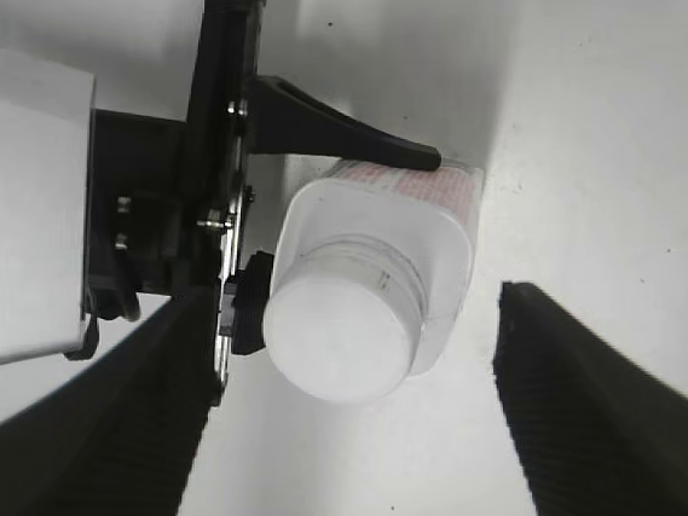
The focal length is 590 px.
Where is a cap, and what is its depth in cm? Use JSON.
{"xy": [334, 341], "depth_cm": 14.2}
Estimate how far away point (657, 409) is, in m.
0.076
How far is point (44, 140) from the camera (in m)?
0.126
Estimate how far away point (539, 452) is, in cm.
9.8
